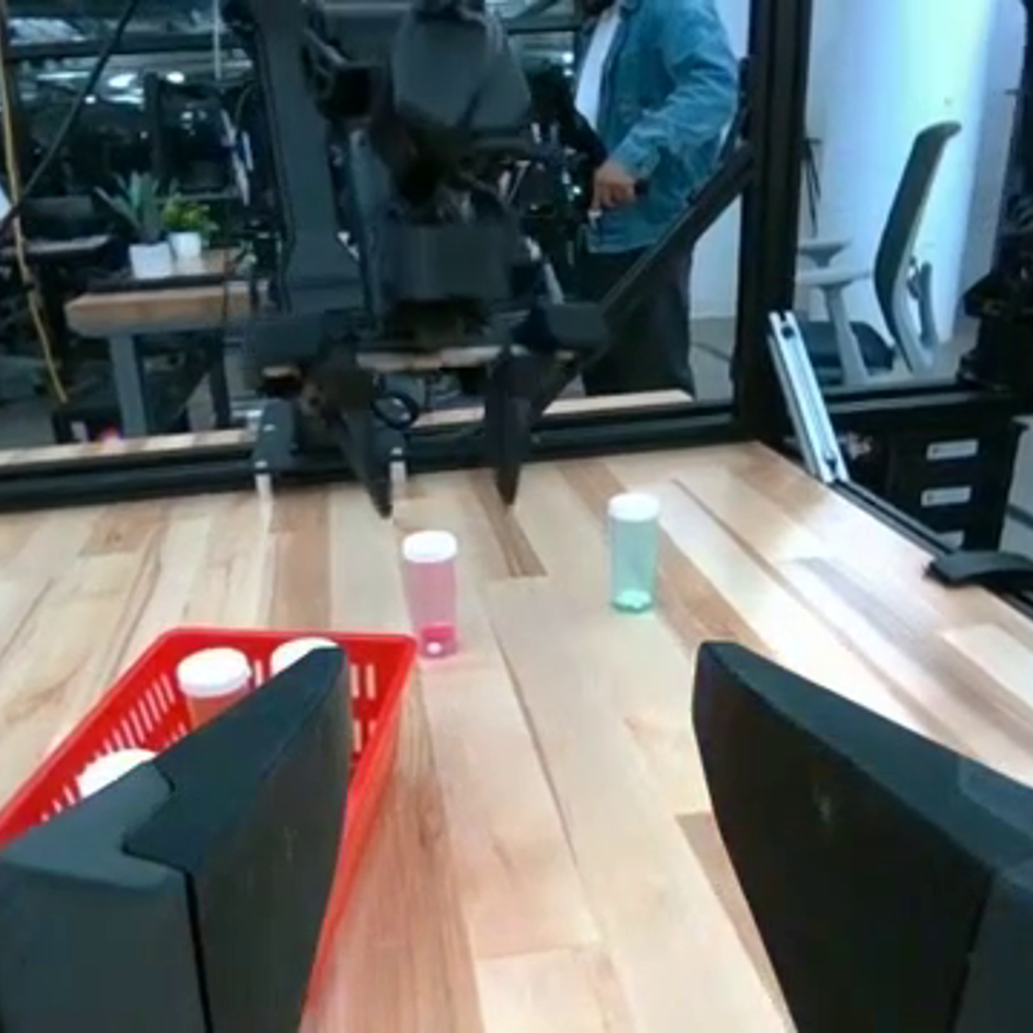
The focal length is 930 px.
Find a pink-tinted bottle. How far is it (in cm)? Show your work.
Location: (431, 598)
Opposite edges: (430, 532), (430, 655)
Size in pixels = 655 - 532 = 123 px
True size ~ 6.6 cm
Distance = focal length * true size / size in pixels = 930 * 6.6 / 123 = 49.9 cm
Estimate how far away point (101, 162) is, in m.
3.890
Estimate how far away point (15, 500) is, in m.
0.750
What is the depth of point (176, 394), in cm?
226.5
